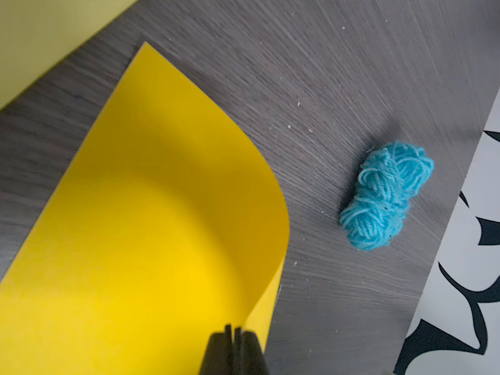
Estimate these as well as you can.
**Question:** Quick question: if the gripper goes left, does it move away from the paper seen at [135, 271]? (Y/N)
**Answer:** N

**Question:** If the robot picked up the blue yarn ball and carried it to the paper seen at [135, 271], would that object end up farther from the camera or closer to it than where it started?
**Answer:** closer

**Question:** Left or right: which lateral move takes the gripper away from the blue yarn ball?
**Answer:** left

**Question:** Up or down in the image: which way must the paper seen at [135, 271] move to reach the blue yarn ball?
**Answer:** up

